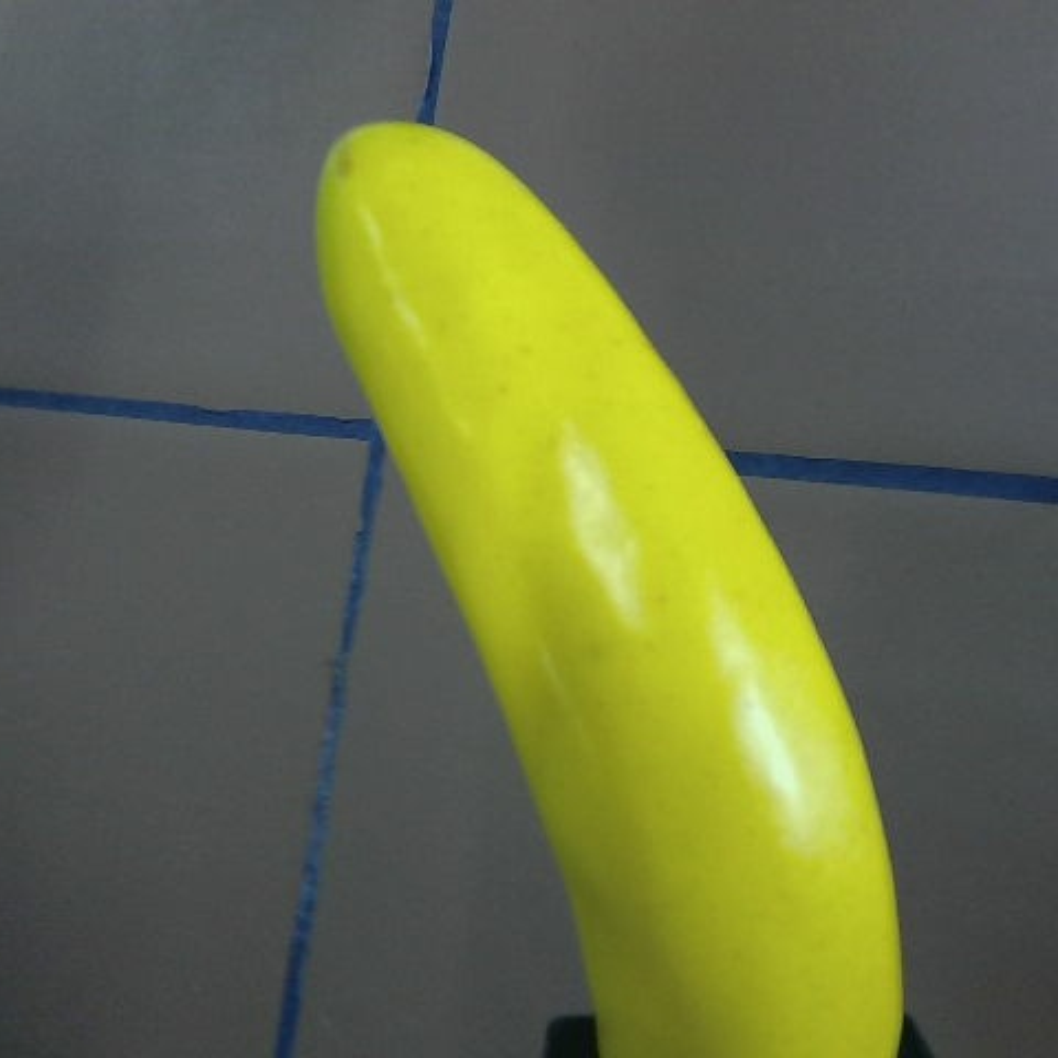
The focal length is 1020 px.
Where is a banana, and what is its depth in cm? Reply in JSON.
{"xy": [675, 710], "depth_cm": 11.4}
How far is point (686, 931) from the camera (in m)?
0.114
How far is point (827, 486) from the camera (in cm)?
40.6
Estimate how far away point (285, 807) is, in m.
0.473
